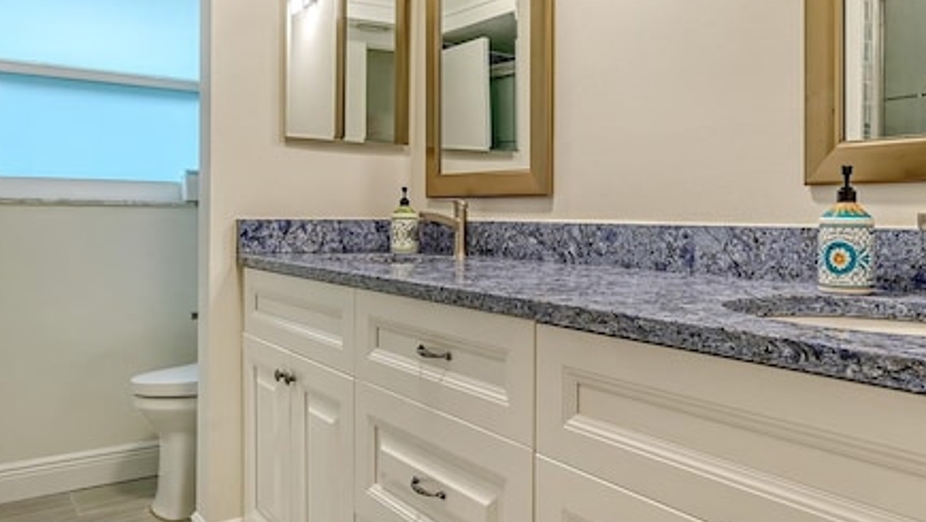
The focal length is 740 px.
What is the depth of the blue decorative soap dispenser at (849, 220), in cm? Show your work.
Edges: (846, 164), (846, 291)
Actual size ≈ 20.5 cm
Apparent size = 291 - 164 = 127 px
Depth = focal length * actual size / apparent size = 740 * 20.5 / 127 = 119.4 cm
